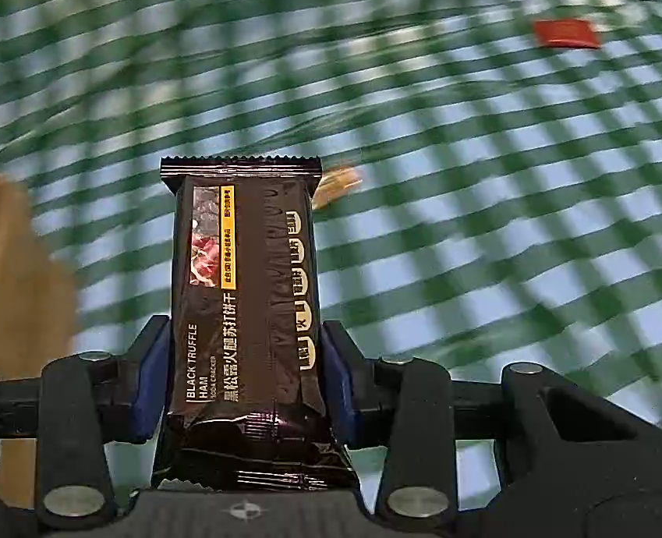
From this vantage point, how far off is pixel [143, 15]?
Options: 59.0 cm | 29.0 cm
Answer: 59.0 cm
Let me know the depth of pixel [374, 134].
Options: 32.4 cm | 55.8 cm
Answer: 55.8 cm
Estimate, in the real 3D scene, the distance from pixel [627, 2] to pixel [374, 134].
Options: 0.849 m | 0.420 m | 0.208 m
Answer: 0.420 m
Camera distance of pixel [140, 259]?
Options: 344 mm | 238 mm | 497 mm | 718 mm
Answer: 497 mm
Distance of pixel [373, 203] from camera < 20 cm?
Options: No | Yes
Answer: No
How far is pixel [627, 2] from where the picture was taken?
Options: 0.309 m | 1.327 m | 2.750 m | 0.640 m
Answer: 0.640 m
